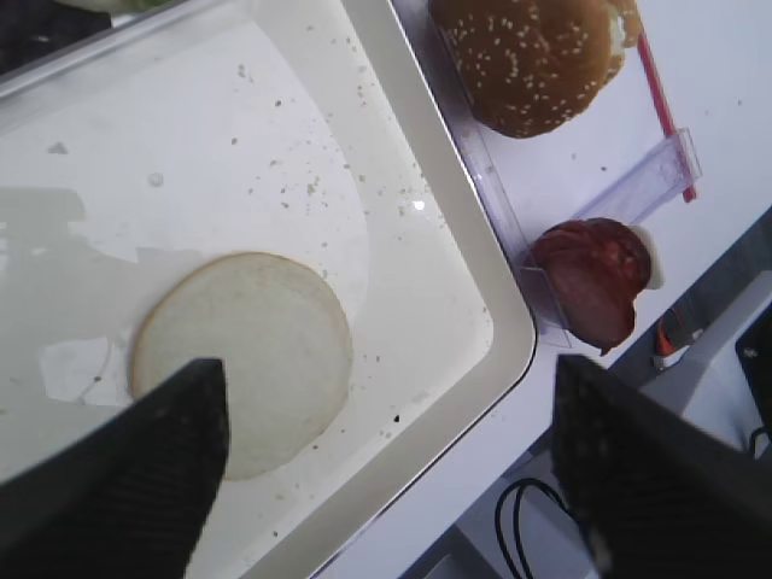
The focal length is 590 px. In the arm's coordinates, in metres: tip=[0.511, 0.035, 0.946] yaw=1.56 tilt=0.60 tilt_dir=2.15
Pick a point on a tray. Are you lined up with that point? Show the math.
Tray: at (215, 129)
Going straight down, the gripper lands at: (207, 310)
Gap right in the image ≈ 0.004 m
Gap up in the image ≈ 0.077 m
Image right, in the arm's axes = (cos(yaw), sin(yaw)) = (cos(1.56), sin(1.56)) = (0.011, 1.000)
Image up, in the arm's axes = (-sin(yaw), cos(yaw)) = (-1.000, 0.011)
Move = gap right · image right + gap up · image up = 0.004 · (0.011, 1.000) + 0.077 · (-1.000, 0.011) = (-0.077, 0.005) m
New position = tip + move = (0.511, 0.035) + (-0.077, 0.005) = (0.434, 0.040) m
Distance to move = √((-0.077)² + 0.005²) = 0.077 m
Lined up (within 0.02 m)? 0.077 ≥ 0.02, so no
